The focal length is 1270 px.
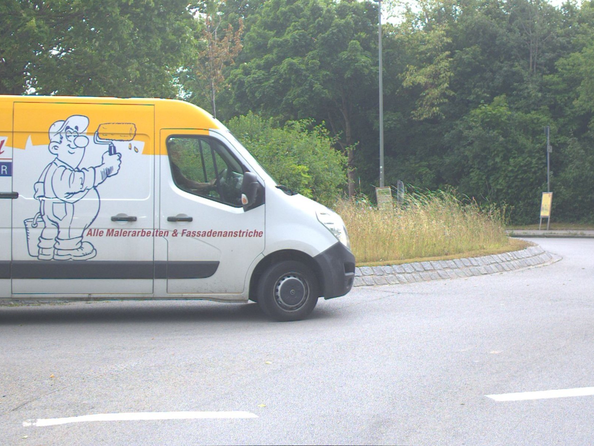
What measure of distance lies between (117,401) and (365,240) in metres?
11.1

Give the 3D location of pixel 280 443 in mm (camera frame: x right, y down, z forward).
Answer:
(-100, 1317, 7645)

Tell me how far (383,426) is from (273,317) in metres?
5.51

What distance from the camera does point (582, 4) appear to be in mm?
47902

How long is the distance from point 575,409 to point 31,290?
660 cm

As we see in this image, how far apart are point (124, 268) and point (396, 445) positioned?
6421mm

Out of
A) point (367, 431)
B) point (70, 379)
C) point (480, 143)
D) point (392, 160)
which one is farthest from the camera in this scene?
point (392, 160)

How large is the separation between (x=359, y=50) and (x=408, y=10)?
3.90 m

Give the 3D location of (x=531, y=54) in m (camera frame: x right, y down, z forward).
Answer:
(8.57, -6.12, 46.45)

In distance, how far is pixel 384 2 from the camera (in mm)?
48225

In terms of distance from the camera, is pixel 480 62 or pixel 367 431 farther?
pixel 480 62

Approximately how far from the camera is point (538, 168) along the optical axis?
43.5 metres

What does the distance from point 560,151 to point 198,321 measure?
29421 mm

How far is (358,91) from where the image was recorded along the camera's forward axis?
4842 centimetres

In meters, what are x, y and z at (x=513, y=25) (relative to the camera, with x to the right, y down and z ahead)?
(7.87, -7.12, 46.22)

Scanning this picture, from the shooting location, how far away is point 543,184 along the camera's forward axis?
43.5 meters

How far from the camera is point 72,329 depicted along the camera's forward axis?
1324cm

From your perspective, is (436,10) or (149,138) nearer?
(149,138)

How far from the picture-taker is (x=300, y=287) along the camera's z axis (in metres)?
13.8

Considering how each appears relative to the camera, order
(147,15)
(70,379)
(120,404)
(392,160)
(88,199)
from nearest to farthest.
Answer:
(120,404) → (70,379) → (88,199) → (147,15) → (392,160)

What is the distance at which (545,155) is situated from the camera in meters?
43.6

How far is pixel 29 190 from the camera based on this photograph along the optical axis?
13.3m

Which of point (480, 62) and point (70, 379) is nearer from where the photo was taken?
point (70, 379)
